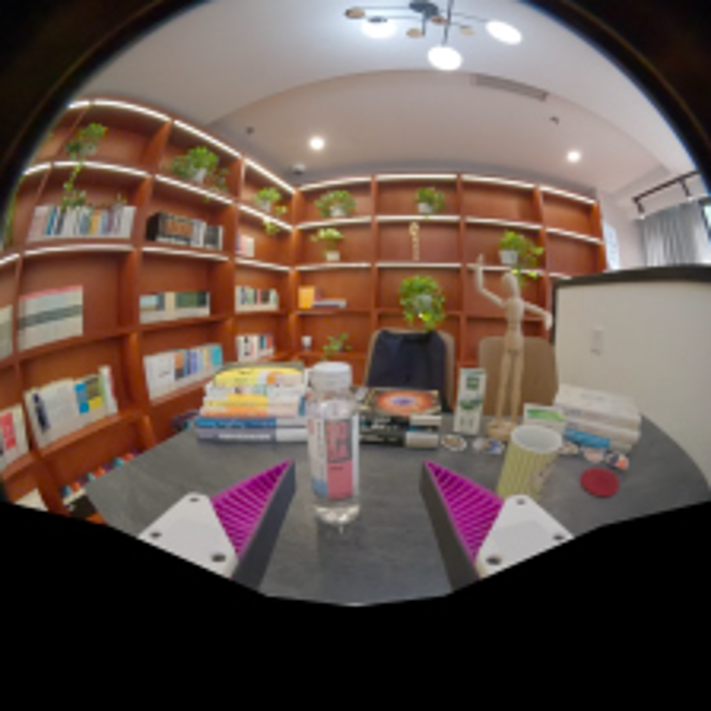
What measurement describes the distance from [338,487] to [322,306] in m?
2.485

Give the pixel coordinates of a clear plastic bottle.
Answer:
(334, 455)

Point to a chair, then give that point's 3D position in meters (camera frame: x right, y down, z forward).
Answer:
[404, 363], at (0.196, 0.039, 1.139)

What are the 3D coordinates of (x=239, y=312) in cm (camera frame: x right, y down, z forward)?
(-96.3, -33.8, 211.6)

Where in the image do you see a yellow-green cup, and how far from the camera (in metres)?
(528, 465), 0.269 metres

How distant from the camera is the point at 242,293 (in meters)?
2.169

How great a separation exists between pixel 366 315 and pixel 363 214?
100.4 cm

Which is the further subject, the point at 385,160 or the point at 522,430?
the point at 385,160

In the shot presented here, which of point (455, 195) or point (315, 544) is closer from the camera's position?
point (315, 544)

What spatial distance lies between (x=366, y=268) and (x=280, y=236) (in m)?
1.020

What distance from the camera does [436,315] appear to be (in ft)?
7.098

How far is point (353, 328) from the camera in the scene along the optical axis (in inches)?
106.41

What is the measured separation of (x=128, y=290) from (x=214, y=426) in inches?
46.60

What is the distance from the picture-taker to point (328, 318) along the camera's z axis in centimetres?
276.5

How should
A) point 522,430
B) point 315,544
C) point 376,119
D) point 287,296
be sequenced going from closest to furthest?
point 315,544 < point 522,430 < point 376,119 < point 287,296

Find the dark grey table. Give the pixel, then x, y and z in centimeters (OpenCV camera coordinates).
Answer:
[350,547], at (-0.7, 21.3, 25.1)

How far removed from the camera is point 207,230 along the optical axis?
1671mm

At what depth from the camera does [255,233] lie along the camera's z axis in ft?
7.607

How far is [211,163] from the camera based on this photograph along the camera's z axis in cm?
125.1

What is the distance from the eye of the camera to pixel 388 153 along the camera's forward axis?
195.3cm

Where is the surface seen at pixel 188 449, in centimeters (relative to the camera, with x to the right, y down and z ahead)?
(-31.7, 17.9, 42.9)
